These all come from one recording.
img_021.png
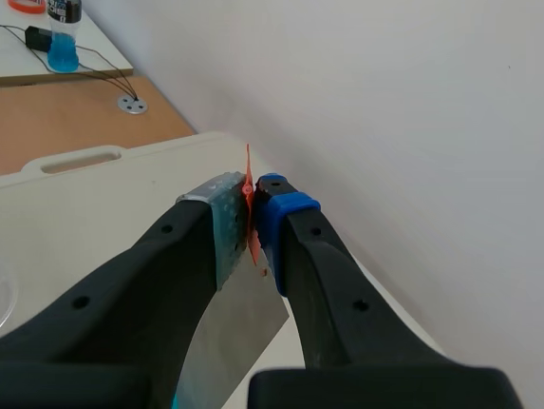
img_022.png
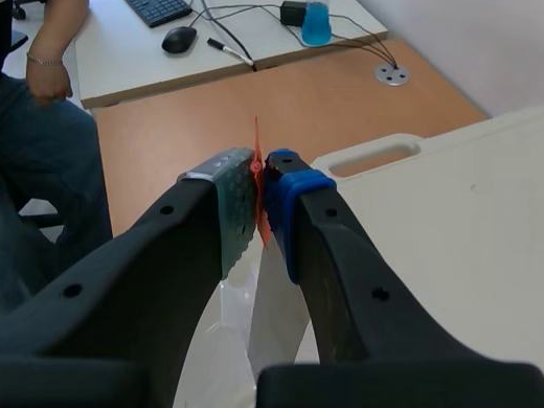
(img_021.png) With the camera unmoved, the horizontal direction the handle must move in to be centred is right.
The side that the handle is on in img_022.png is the right.
